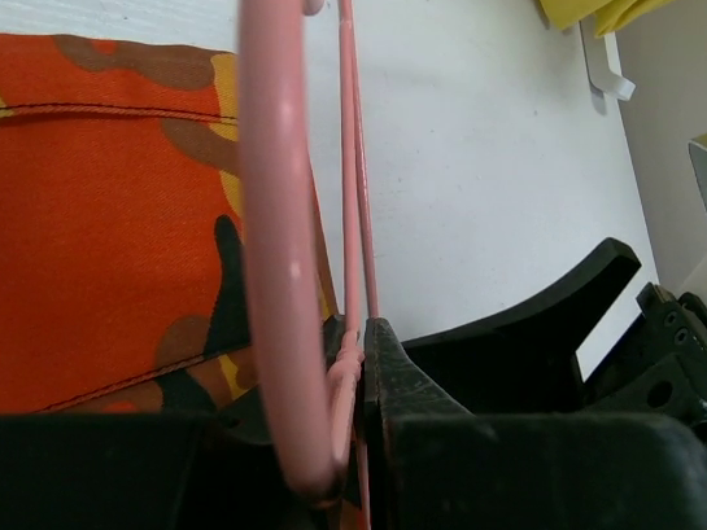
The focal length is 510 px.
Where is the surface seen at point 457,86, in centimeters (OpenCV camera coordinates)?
(6.5, -11.3, 31.7)

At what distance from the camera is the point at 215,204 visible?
16.0cm

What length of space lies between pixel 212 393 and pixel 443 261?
164 mm

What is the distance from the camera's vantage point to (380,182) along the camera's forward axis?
0.849ft

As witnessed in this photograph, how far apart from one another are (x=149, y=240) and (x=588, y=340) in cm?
33.5

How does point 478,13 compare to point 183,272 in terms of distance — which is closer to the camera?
point 183,272

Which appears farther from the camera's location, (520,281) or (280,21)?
(520,281)

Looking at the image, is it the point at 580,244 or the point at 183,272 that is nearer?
the point at 183,272

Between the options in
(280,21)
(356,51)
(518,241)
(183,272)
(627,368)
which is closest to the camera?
(280,21)

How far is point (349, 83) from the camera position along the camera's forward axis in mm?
249

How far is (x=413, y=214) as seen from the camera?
0.887 feet

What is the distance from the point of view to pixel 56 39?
144 mm

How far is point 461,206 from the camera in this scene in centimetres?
30.0

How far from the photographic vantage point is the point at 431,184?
0.934ft

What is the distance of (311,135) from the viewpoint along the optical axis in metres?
0.234

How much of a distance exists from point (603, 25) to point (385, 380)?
0.436 metres

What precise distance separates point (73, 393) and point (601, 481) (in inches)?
5.21

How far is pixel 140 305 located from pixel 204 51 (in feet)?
0.284

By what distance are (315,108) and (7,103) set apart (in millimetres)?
130

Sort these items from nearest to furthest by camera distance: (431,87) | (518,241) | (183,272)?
(183,272), (431,87), (518,241)

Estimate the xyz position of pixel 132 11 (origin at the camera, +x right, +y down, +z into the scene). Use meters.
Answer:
(-0.080, -0.093, 0.188)

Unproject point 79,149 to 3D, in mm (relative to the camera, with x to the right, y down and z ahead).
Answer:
(-75, -32, 142)

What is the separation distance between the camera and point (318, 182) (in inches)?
9.12
